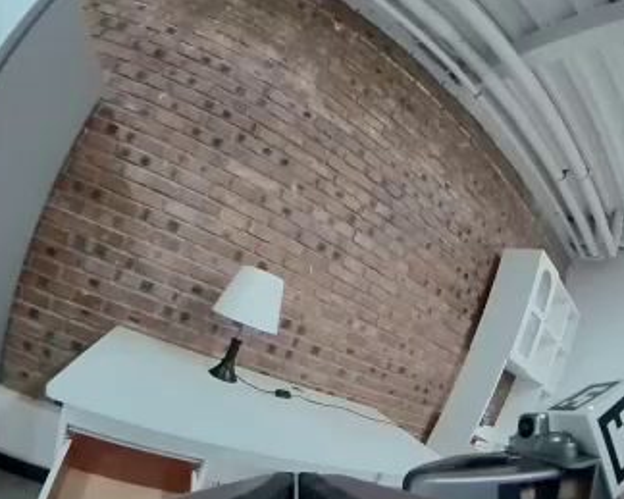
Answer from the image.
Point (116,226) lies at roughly 36.2 in from the camera.
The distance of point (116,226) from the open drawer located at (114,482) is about 32.2 in.
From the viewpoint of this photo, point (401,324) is 56.3 in away.
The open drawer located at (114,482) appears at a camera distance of 16.9 in.
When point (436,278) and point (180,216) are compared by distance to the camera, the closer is point (180,216).
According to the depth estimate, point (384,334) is 54.3 in from the camera.
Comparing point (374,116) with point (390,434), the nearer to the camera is point (390,434).
